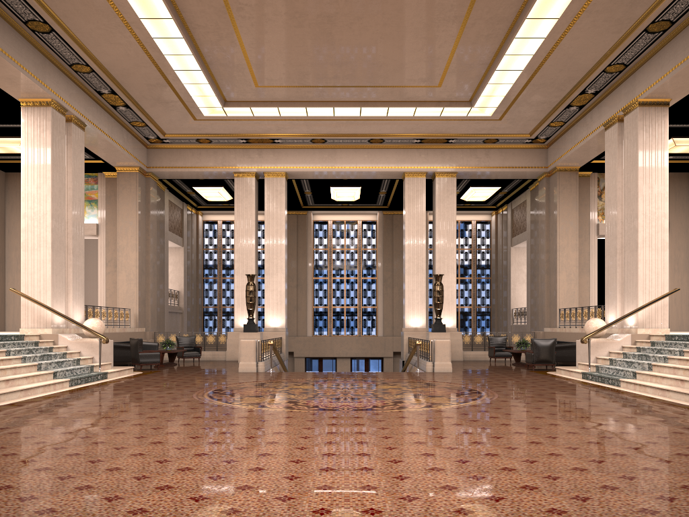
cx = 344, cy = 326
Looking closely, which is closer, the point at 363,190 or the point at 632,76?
the point at 632,76

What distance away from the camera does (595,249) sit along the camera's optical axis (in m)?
20.1

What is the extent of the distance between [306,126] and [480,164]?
6.01 m

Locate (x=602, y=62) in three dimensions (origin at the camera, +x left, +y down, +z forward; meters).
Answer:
(-5.96, -6.11, 13.70)

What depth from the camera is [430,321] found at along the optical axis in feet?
90.0

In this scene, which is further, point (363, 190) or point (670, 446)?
point (363, 190)

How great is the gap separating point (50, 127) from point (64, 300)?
13.1 ft

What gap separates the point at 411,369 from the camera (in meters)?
17.7

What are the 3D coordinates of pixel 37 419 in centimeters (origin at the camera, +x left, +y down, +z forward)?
(378, 114, 730)

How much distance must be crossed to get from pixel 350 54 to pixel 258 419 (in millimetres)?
9895

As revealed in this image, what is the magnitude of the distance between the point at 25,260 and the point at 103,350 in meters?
2.70

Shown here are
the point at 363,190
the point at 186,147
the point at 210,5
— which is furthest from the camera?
the point at 363,190

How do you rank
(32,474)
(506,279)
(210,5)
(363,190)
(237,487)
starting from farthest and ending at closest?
(506,279)
(363,190)
(210,5)
(32,474)
(237,487)

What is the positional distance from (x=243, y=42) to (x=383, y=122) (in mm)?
5891

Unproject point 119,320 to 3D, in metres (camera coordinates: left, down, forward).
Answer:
(6.91, -0.20, 18.20)

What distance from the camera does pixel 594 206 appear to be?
20111 mm

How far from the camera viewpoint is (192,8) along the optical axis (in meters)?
11.7

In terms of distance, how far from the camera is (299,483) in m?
4.32

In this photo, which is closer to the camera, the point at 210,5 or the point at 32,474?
the point at 32,474

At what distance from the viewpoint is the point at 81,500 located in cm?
388

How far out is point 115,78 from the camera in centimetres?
1474

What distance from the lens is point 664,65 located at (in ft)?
41.5

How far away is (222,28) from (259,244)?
49.8ft
